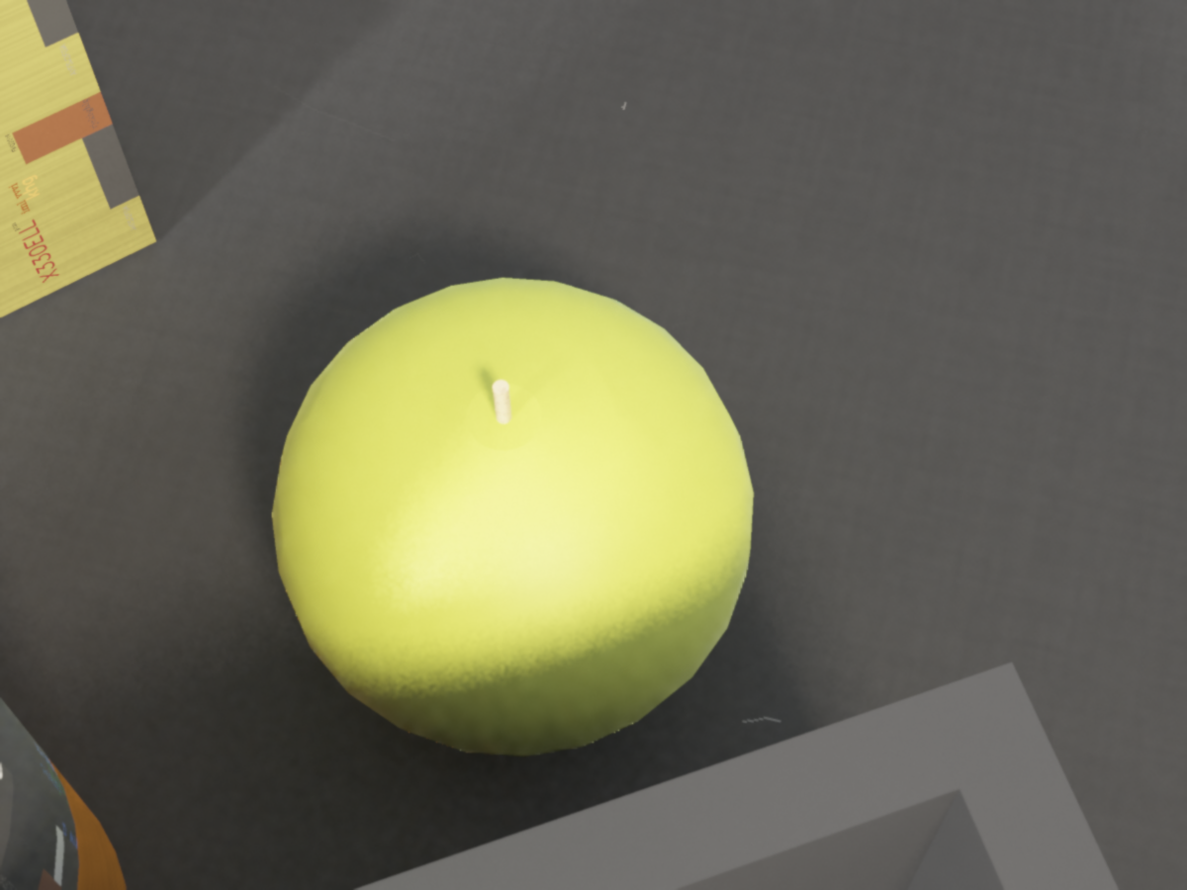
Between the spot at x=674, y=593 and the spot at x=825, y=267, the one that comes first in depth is the spot at x=674, y=593.
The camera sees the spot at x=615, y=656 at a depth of 33.5 cm.
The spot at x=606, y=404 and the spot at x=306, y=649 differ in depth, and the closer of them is the spot at x=606, y=404.
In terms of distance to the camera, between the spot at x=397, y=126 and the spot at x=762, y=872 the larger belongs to the spot at x=397, y=126.
